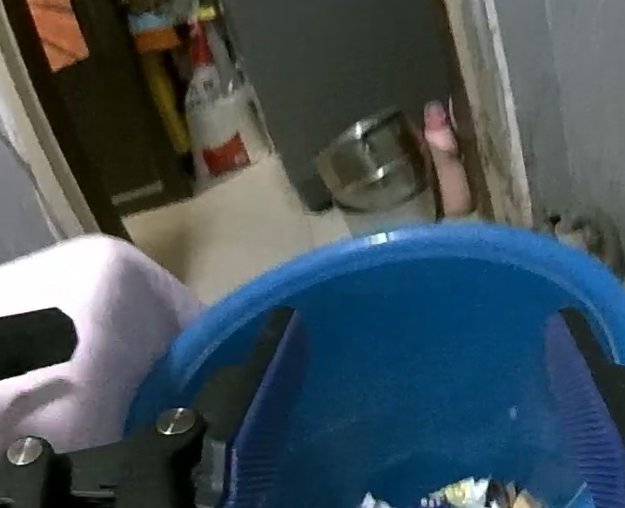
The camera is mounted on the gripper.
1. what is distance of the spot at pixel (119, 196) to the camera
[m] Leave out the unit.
1.670
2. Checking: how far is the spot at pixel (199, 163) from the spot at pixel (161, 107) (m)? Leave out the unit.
0.224
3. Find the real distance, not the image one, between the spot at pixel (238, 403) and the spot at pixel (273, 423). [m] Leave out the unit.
0.010
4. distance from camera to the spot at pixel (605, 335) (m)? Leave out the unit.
0.224
